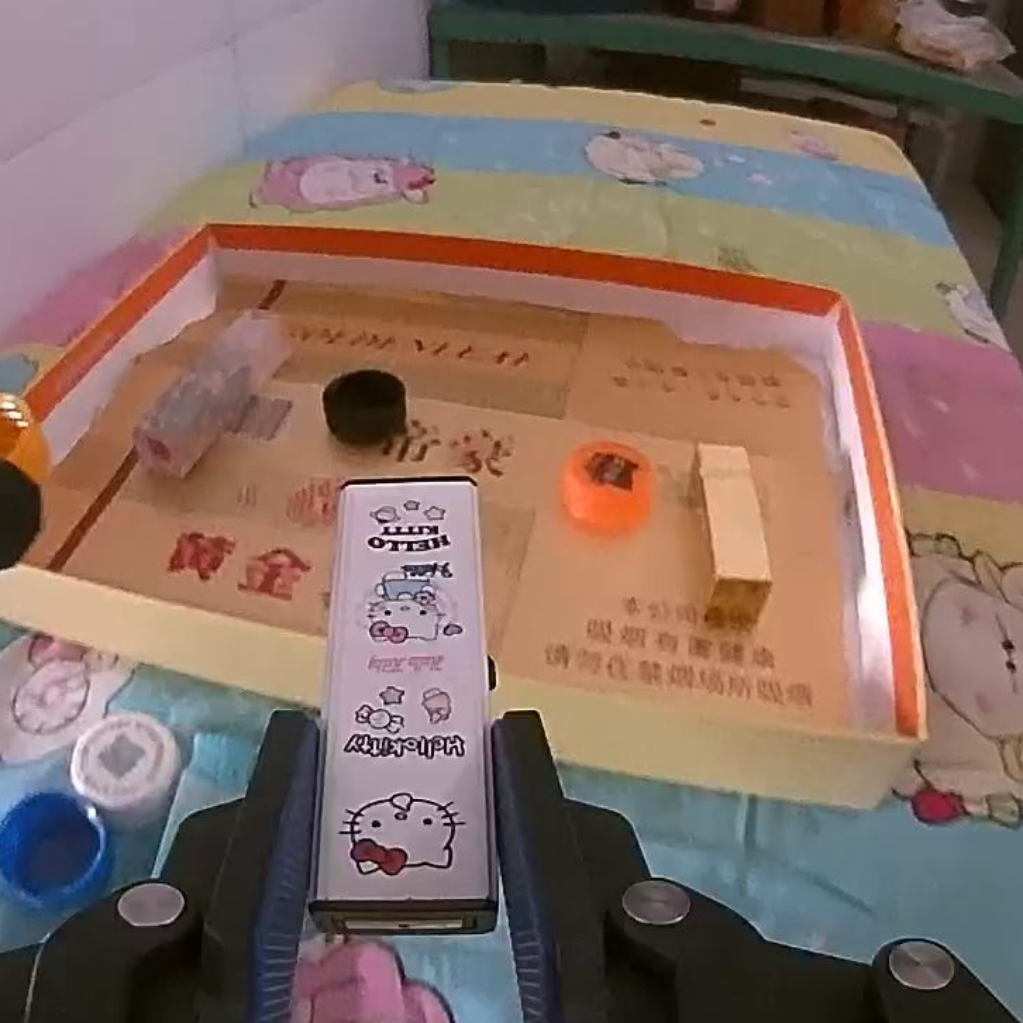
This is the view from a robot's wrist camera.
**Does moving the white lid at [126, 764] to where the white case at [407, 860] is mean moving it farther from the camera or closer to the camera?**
closer

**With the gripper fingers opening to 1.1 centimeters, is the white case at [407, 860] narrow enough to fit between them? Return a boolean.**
false

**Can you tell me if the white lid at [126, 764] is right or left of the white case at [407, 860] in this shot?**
left

